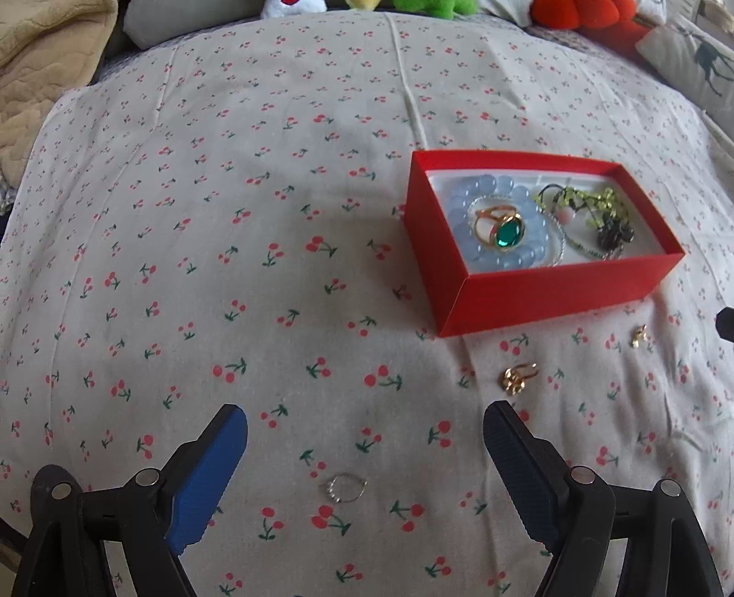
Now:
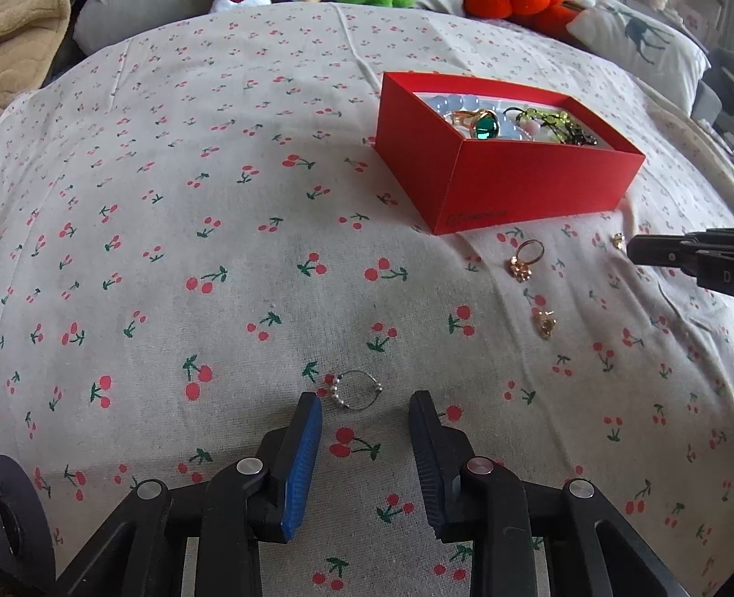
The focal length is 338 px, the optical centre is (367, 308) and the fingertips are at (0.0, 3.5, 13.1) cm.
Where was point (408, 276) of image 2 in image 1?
[402, 386]
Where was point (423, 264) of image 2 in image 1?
[418, 375]
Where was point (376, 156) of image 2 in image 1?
[403, 231]
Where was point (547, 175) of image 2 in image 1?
[561, 290]
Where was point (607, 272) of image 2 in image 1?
[611, 380]
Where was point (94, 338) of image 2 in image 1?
[138, 399]
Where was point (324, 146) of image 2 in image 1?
[351, 221]
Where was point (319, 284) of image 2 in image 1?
[323, 385]
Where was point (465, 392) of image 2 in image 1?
[429, 496]
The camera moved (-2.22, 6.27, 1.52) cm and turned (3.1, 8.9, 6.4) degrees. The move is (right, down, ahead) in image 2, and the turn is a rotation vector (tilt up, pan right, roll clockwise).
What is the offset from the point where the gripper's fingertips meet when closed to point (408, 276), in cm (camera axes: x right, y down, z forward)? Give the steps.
In image 1: (402, 386)
Lens distortion: small
Corrected for the turn = (402, 386) rotated by (-3.1, -8.9, -6.4) degrees = (359, 403)
Parallax in y = 403 − 276 = 127 px
Pixels from centre = 403 − 308 = 95 px
Depth = (focal length × move down − pixels from centre × move ahead) ÷ parallax = (338 × 6.27 − 95 × 1.52) ÷ 127 = (2119.26 − 144.4) ÷ 127 = 1974.86 ÷ 127 = 15.6 cm
Right of the camera = (x − centre x) × depth ÷ focal length = (408 − 367) × 15.6 ÷ 338 = 1.9 cm
Down from the camera = (y − centre y) × depth ÷ focal length = (276 − 308) × 15.6 ÷ 338 = -1.5 cm
From the fingertips = (right, down, depth) − fingertips = (1.9, -1.5, 15.6) − (0.0, 3.5, 13.1) = (1.9, -5.0, 2.5) cm
Between the fingers? no
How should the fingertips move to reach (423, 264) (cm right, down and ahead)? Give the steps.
In image 1: (418, 375)
Lens distortion: small
Corrected for the turn = (418, 375) rotated by (-3.1, -8.9, -6.4) degrees = (374, 390)
Parallax in y = 390 − 264 = 126 px
Pixels from centre = 390 − 308 = 82 px
Depth = (focal length × move down − pixels from centre × move ahead) ÷ parallax = (338 × 6.27 − 82 × 1.52) ÷ 126 = (2119.26 − 124.64) ÷ 126 = 1994.62 ÷ 126 = 15.8 cm
Right of the camera = (x − centre x) × depth ÷ focal length = (423 − 367) × 15.8 ÷ 338 = 2.6 cm
Down from the camera = (y − centre y) × depth ÷ focal length = (264 − 308) × 15.8 ÷ 338 = -2.1 cm
From the fingertips = (right, down, depth) − fingertips = (2.6, -2.1, 15.8) − (0.0, 3.5, 13.1) = (2.6, -5.6, 2.7) cm
Between the fingers? no
